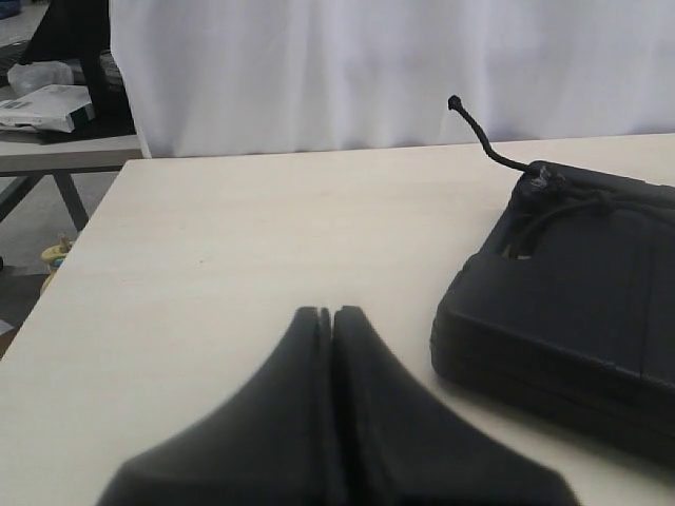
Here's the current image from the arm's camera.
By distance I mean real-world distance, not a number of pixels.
**How far apart, point to point, are the spot at pixel <192, 153> and the spot at pixel <528, 150>? A rough figure will do.**
439 mm.

**How far would I have to move to get from the spot at pixel <301, 227> to the spot at pixel <99, 222> in a straight line? A rough figure will do.**
215 mm.

**camera to the spot at pixel <517, 64> distance pls
A rough figure will do.**
657 mm.

**From where this photo was taken, how far away is the spot at pixel <301, 227>? A rough figure will do.**
531 mm.

**how far is the spot at pixel <129, 404> from the spot at pixel <517, 64> in real life
A rough figure will do.**
577 mm.

**What's the range from the camera to the spot at pixel <129, 404>? A rough figure will do.**
350 mm.

